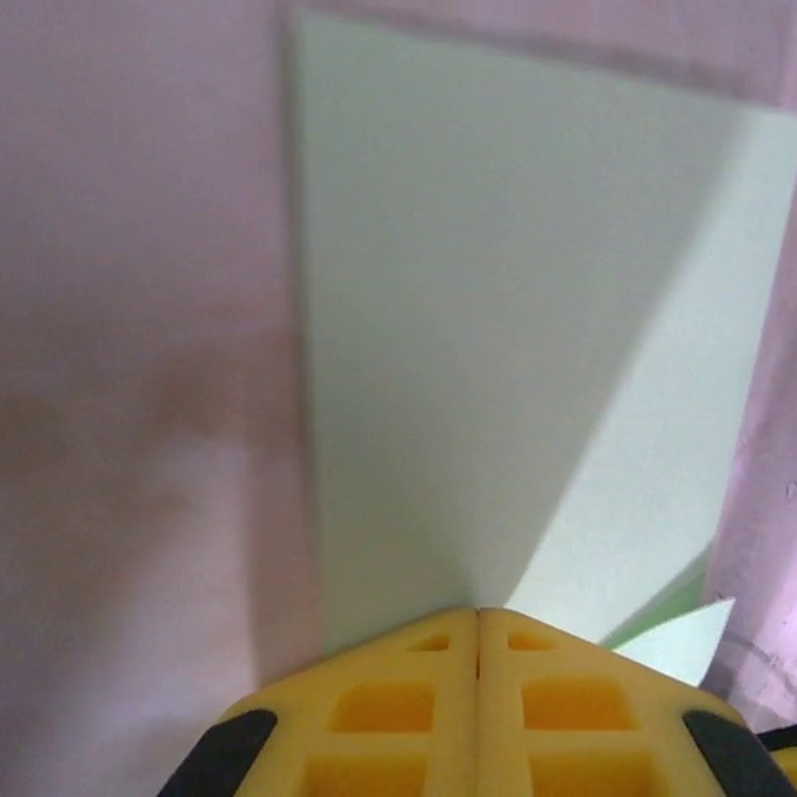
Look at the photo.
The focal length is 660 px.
Laterally, the paper at column 543, row 239 lies away from the gripper tips by 0.9cm right.
The up/down offset of the paper at column 543, row 239 from the tool axis, in the gripper's own frame, is 5.3cm up.
The remaining forward travel before the fingers are even with the paper at column 543, row 239 is 2.2cm.
